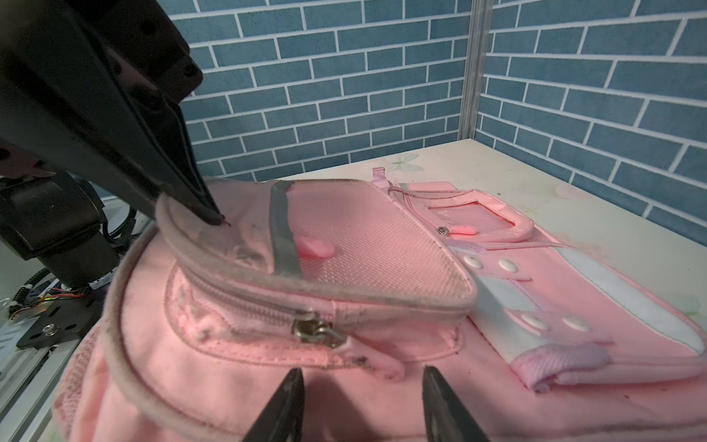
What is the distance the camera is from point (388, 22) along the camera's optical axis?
0.584 meters

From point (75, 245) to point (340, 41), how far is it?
563 mm

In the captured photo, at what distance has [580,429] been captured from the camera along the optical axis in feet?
0.351

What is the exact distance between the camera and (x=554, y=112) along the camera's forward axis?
0.491 metres

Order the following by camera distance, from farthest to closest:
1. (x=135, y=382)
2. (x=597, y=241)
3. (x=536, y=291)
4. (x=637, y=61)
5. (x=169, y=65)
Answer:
(x=637, y=61) → (x=597, y=241) → (x=536, y=291) → (x=169, y=65) → (x=135, y=382)

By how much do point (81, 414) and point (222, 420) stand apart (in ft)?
0.254

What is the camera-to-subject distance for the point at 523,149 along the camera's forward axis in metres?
0.572

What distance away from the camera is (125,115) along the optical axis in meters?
0.098

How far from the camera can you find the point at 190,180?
0.413 feet

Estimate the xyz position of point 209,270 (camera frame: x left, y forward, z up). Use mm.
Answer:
(46, 83, -15)

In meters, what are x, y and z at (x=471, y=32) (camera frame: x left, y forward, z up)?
(-0.282, 0.626, 0.418)

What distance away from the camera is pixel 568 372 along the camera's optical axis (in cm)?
11.9

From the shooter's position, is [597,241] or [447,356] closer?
[447,356]

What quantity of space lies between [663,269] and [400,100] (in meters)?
0.562

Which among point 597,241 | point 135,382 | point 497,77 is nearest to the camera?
point 135,382

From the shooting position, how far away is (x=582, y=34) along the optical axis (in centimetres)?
42.3

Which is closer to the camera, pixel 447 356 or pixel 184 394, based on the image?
pixel 184 394

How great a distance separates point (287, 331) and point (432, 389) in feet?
0.170

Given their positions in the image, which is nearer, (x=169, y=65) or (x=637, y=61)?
(x=169, y=65)

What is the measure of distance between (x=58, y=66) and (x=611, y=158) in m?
0.607

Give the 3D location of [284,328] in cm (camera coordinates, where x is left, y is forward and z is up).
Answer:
(2.4, 9.0, -3.6)

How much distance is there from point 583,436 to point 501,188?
41.9cm

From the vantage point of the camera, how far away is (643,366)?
133 mm
